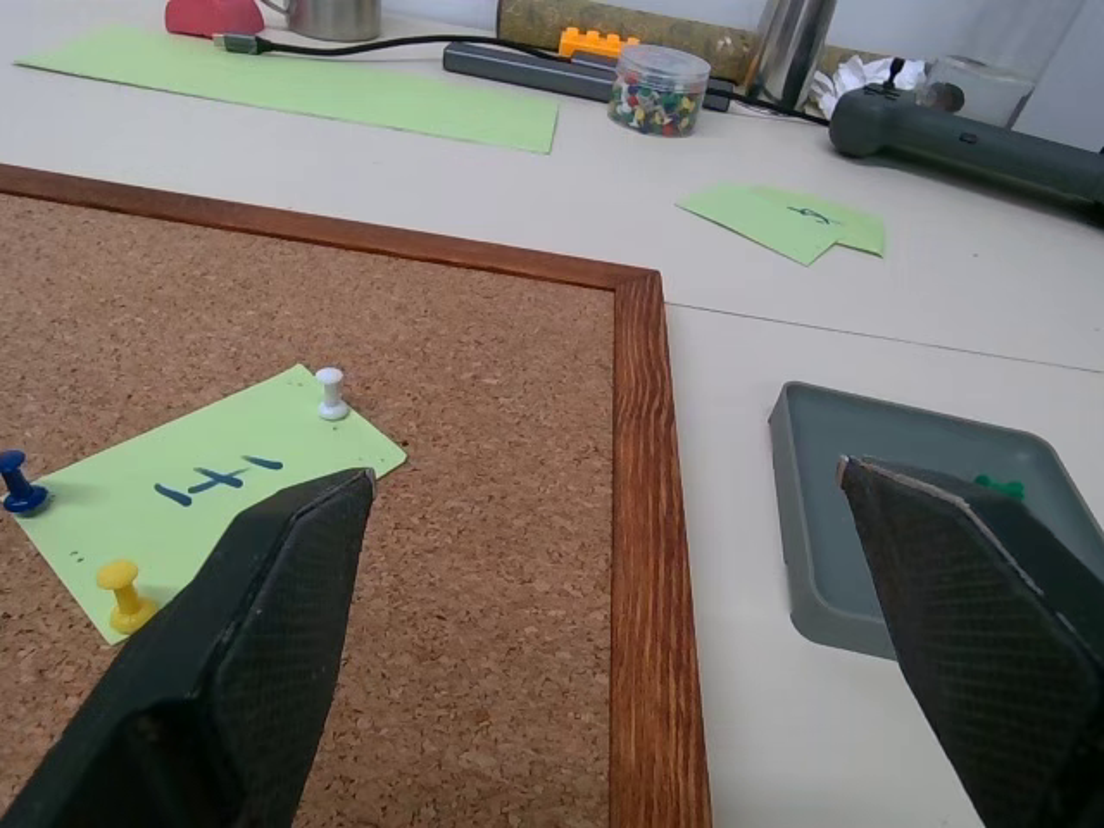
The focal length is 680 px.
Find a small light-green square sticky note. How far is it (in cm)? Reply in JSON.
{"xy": [730, 206], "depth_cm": 36.1}
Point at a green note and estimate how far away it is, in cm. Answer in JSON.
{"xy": [342, 90], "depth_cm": 40.7}
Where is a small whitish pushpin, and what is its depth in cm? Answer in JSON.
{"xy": [332, 409], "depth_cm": 17.9}
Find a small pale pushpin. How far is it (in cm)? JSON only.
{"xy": [109, 578], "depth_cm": 12.7}
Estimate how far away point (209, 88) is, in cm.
37.5
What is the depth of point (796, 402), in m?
0.218
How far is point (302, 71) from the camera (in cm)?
42.1
